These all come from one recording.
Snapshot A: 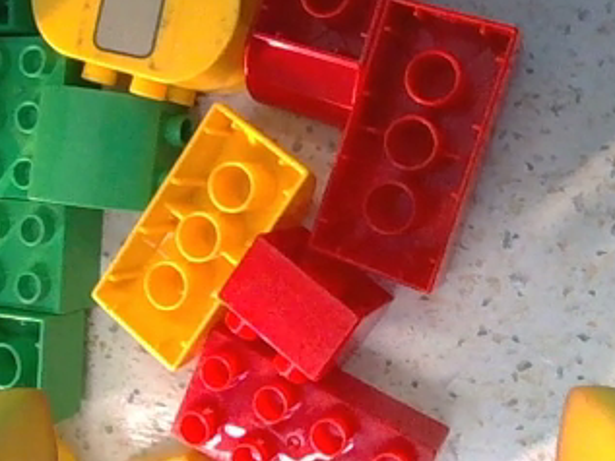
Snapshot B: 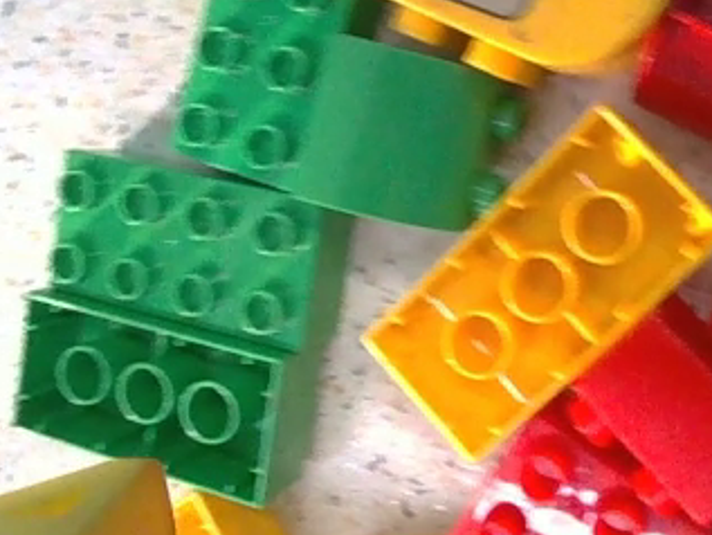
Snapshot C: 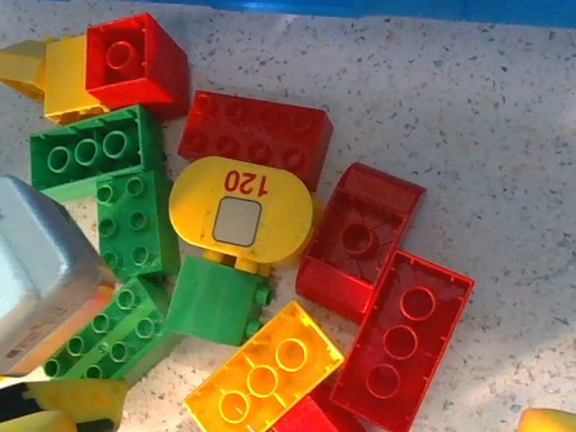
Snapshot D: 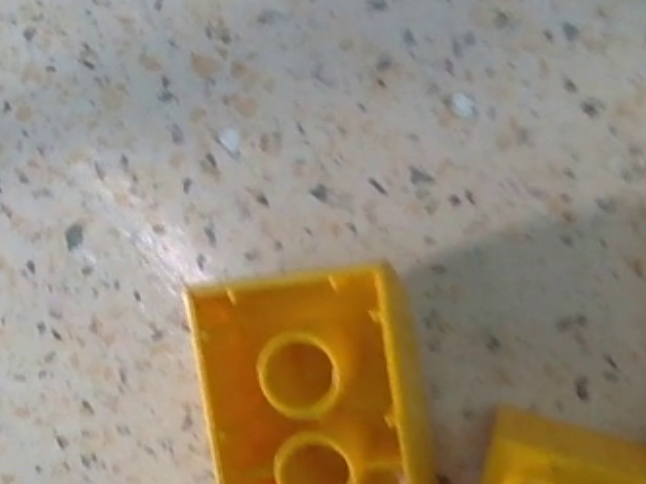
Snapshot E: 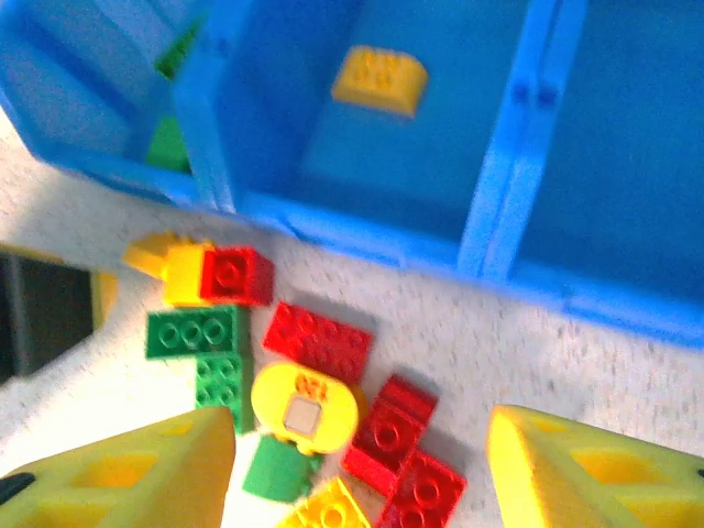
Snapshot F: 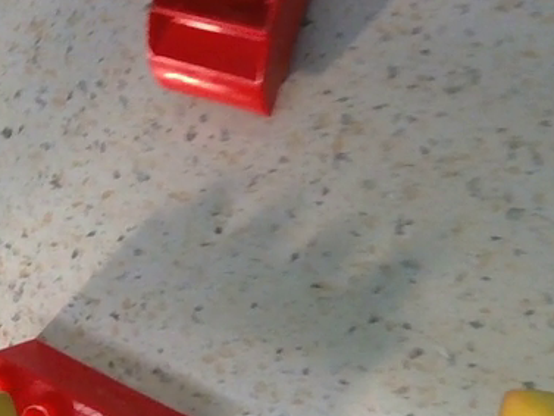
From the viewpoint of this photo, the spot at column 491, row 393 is 137 mm away.
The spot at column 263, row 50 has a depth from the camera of 129 mm.
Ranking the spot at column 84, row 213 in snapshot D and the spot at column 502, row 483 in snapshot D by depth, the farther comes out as the spot at column 84, row 213 in snapshot D.
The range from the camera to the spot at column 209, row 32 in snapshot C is 265 mm.
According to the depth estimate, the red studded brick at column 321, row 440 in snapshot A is 188 mm from the camera.
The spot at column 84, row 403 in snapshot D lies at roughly 151 mm from the camera.
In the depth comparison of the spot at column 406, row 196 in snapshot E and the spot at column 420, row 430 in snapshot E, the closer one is the spot at column 420, row 430 in snapshot E.
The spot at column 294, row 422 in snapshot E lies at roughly 238 mm from the camera.
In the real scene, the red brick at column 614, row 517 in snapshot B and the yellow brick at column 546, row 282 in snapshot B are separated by 44 mm, point to point.
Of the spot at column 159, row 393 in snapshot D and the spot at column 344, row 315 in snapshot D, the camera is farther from the spot at column 159, row 393 in snapshot D.
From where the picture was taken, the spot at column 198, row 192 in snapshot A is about 199 mm away.
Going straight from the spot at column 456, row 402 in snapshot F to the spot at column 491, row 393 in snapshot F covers 8 mm.
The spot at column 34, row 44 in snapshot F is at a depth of 172 mm.
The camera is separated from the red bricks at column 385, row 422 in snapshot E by 238 mm.
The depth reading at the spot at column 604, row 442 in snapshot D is 120 mm.
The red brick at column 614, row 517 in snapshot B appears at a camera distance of 158 mm.
